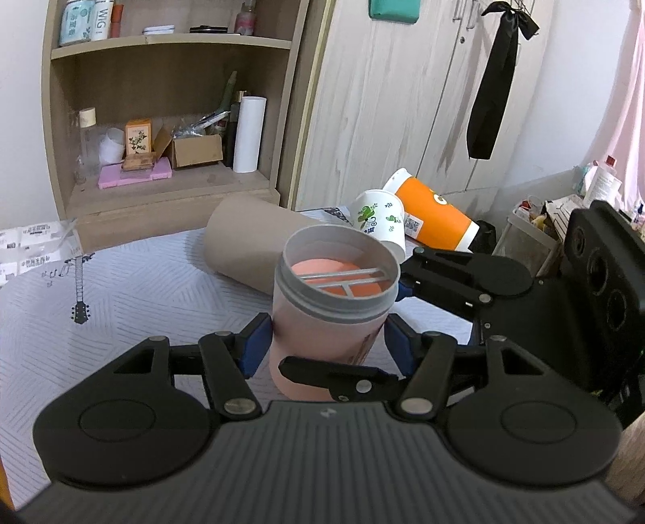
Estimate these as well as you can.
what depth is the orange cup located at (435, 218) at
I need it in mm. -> approx. 370 mm
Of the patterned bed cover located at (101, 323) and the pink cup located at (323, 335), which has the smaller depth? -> the pink cup
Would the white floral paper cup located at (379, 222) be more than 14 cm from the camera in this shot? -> yes
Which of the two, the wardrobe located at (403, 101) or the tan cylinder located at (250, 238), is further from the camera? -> the wardrobe
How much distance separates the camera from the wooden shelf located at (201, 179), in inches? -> approx. 23.8 in
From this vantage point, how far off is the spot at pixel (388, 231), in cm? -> approx. 30.5 cm
